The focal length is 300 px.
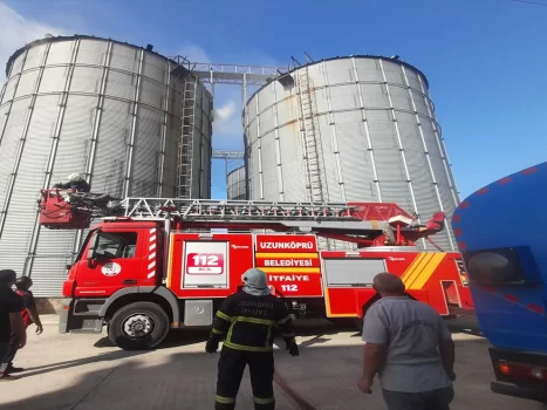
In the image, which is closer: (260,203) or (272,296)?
(272,296)

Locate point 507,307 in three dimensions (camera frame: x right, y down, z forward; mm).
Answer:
(2193, 972, 3193)

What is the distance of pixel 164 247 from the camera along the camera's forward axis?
750cm

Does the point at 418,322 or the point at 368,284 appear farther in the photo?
the point at 368,284

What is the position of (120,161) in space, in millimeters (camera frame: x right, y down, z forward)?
(-8566, -2454, 16057)

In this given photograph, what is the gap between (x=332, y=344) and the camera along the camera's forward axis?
7.24 metres

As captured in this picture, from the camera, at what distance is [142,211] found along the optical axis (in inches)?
347

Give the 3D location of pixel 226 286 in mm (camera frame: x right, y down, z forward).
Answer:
(-1150, 1952, 7234)

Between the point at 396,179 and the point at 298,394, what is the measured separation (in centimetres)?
1581

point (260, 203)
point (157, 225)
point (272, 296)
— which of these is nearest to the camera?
point (272, 296)

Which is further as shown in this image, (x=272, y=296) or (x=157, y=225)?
(x=157, y=225)

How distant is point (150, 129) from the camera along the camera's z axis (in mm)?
17733

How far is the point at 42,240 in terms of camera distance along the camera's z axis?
13431 millimetres

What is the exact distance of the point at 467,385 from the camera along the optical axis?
477cm

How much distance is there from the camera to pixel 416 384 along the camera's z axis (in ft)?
7.14

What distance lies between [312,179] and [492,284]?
15.5 metres

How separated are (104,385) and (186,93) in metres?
20.1

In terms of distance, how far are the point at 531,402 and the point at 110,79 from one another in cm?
2072

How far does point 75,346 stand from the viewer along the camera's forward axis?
678cm

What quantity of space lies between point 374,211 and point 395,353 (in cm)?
817

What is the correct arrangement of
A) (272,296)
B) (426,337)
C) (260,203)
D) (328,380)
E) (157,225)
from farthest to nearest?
(260,203) > (157,225) > (328,380) > (272,296) > (426,337)

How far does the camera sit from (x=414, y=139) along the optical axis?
1936 centimetres

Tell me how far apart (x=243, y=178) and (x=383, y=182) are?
14.7 meters
